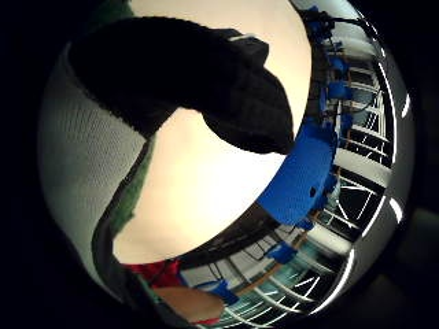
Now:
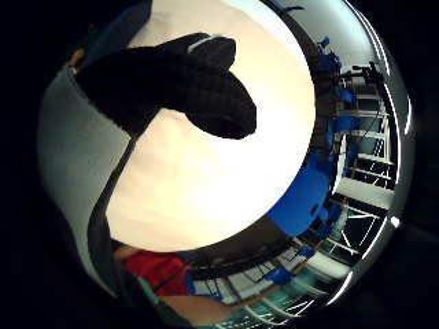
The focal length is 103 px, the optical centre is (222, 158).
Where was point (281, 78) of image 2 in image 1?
out of view
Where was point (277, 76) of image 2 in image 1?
out of view
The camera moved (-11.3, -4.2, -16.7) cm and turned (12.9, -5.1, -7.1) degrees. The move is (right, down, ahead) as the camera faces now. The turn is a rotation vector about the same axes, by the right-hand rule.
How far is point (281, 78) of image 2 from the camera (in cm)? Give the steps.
Same point in image 1: out of view, so can't triangulate
Depth ≈ 21.7 cm
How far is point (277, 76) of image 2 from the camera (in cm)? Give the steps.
Same point in image 1: out of view, so can't triangulate
Depth ≈ 21.0 cm
